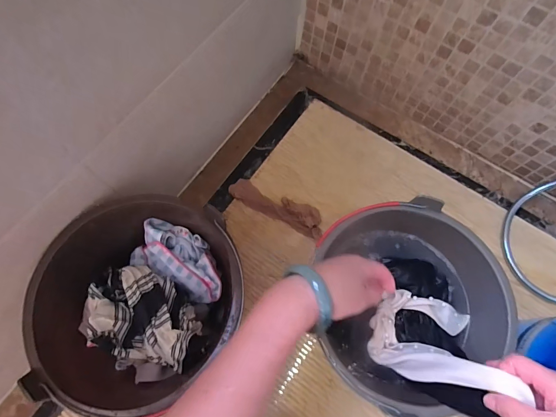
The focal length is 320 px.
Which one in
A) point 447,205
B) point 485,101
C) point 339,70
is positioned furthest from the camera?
point 339,70

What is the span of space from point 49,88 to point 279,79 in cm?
50.6

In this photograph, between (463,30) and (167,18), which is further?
(463,30)

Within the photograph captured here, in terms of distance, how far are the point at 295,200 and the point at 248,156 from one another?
0.139 meters

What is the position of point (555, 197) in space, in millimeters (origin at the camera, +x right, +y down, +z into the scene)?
(559, -21, 647)

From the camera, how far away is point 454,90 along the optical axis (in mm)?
588

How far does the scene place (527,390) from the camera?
0.298 meters

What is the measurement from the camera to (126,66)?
1.156ft

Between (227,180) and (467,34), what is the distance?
474mm

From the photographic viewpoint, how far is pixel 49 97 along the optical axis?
302 mm

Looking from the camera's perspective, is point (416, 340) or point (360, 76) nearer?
point (416, 340)

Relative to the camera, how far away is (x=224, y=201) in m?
0.628

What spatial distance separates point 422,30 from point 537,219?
1.430ft

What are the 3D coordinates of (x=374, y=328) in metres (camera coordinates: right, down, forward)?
(0.134, 0.168, 0.447)

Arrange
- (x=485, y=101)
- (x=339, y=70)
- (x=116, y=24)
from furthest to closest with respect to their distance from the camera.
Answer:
(x=339, y=70)
(x=485, y=101)
(x=116, y=24)

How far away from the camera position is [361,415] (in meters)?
0.500

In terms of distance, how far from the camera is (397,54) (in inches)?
23.38

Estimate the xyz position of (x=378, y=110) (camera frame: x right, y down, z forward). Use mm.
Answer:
(221, -216, 707)

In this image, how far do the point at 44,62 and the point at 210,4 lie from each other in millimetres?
228

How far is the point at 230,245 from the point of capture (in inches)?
16.68

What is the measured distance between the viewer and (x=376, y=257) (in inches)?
19.88

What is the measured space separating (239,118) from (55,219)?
39.4cm
